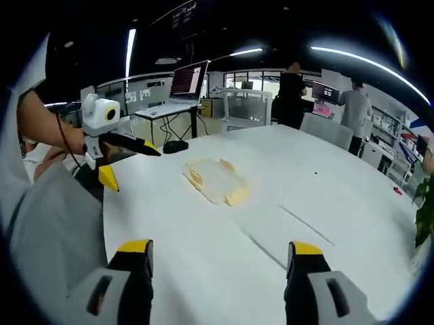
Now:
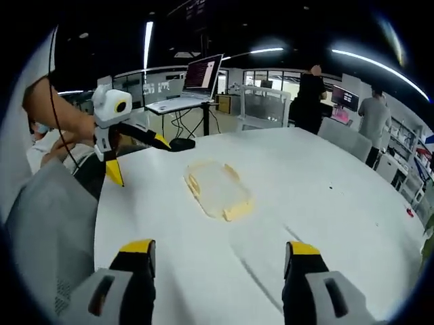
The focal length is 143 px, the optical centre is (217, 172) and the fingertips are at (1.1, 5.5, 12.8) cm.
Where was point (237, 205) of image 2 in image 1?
[237, 191]
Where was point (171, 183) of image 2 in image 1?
[170, 180]
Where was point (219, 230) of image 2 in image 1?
[223, 214]
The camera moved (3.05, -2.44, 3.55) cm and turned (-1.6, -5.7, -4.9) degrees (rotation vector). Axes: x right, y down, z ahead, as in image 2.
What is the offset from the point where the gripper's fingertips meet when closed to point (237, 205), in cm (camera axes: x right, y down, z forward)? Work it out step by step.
In image 1: (237, 191)
Lens distortion: small
With the camera's turn undone = (237, 191) rotated by (1.6, 5.7, 4.9) degrees = (250, 190)
Disparity in y = 190 − 205 = -15 px
Pixels from centre = 190 − 172 = 18 px
Depth = (focal length × move down − pixels from centre × move ahead) ÷ disparity = (143 × (-2.44) − 18 × 3.55) ÷ (-15) = (-348.92 − 63.9) ÷ (-15) = -412.82 ÷ (-15) = 27.5 cm
Right of the camera ≈ 4.0 cm
Down from the camera ≈ 6.6 cm
From the fingertips = (right, down, depth) − fingertips = (4.0, 6.6, 27.5) − (1.1, 5.5, 12.8) = (2.9, 1.1, 14.7) cm
Would closing now pinch that exact spot? no
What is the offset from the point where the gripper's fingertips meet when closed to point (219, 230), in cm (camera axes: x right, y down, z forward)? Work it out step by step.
In image 1: (223, 214)
Lens distortion: too large to triangulate
Estimated depth ≈ 22.8 cm
Right of the camera ≈ 0.3 cm
Down from the camera ≈ 9.9 cm
From the fingertips = (right, down, depth) − fingertips = (0.3, 9.9, 22.8) − (1.1, 5.5, 12.8) = (-0.8, 4.4, 10.0) cm
Would closing now pinch that exact spot? no
